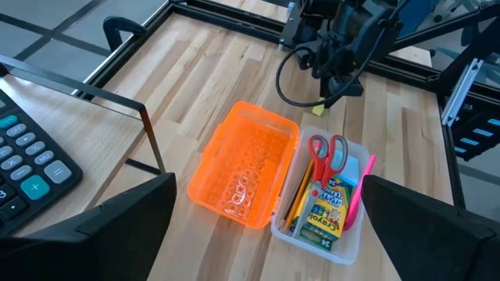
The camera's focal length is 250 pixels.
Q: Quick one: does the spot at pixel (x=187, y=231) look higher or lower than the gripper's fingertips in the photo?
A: lower
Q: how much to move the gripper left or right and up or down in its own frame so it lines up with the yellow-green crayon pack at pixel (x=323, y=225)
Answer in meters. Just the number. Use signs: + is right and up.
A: 0.100, -0.197
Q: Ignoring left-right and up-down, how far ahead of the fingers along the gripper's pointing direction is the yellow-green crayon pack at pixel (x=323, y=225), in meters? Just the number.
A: 0.224
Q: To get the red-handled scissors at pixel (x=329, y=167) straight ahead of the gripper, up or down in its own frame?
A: down
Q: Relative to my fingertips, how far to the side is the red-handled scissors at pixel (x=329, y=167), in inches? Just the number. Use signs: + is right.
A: 4.7
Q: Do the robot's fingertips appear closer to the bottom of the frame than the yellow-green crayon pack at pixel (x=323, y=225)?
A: no
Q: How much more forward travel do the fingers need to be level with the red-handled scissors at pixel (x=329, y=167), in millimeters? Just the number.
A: 289
